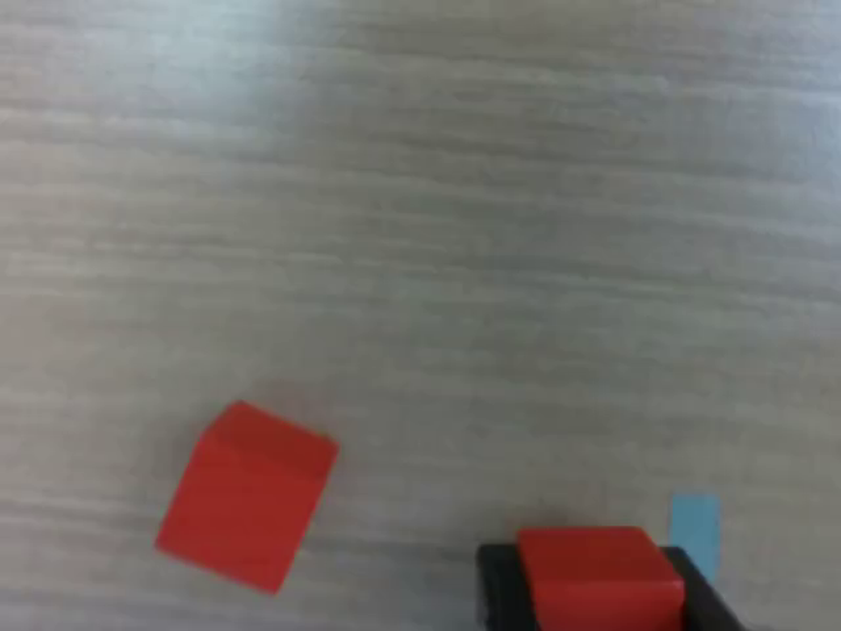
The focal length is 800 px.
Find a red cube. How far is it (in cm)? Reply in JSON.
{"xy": [258, 469], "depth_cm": 15.2}
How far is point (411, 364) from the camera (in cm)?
17.3
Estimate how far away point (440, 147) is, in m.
0.166
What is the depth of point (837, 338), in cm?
17.0
